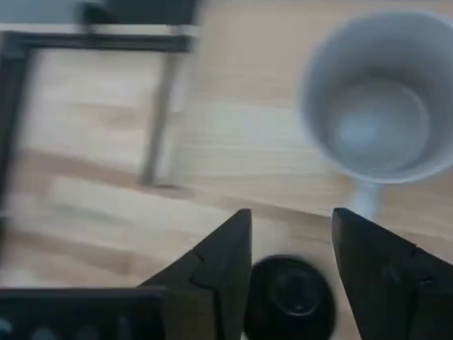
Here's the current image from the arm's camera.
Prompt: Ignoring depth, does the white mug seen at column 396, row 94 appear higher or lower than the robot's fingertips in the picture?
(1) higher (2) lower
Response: 1

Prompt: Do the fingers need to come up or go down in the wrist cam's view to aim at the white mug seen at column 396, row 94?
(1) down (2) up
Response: 2

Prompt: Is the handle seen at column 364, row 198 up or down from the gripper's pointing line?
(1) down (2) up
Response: 1

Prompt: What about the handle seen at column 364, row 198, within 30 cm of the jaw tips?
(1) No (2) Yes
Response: 2

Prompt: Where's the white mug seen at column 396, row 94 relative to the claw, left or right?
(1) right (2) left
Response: 1

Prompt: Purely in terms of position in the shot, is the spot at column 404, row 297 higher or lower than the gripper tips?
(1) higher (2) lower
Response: 2

